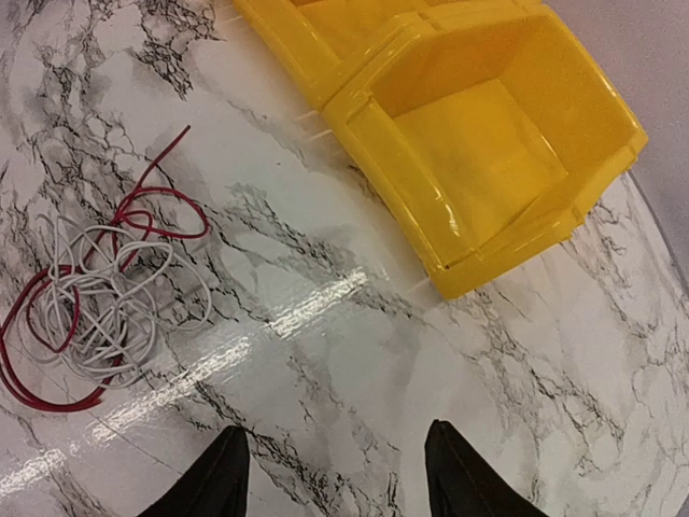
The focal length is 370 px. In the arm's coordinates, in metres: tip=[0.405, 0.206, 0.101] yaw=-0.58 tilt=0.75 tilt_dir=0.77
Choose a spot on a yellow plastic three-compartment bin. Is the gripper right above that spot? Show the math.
Yellow plastic three-compartment bin: pixel (489, 131)
Spot straight below the gripper: (304, 404)
Offset right in the image ≈ 0.129 m
Offset up in the image ≈ 0.173 m
Image right, in the arm's axes = (cos(yaw), sin(yaw)) = (cos(-0.58), sin(-0.58)) = (0.836, -0.548)
Image up, in the arm's axes = (-sin(yaw), cos(yaw)) = (0.548, 0.836)
Move = offset right × image right + offset up × image up = 0.129 × (0.836, -0.548) + 0.173 × (0.548, 0.836) = (0.203, 0.074) m
New position = tip + move = (0.405, 0.206) + (0.203, 0.074) = (0.608, 0.280) m
Distance to move = √(0.203² + 0.074²) = 0.216 m
Lined up (within 0.02 m)? 0.216 ≥ 0.02, so no
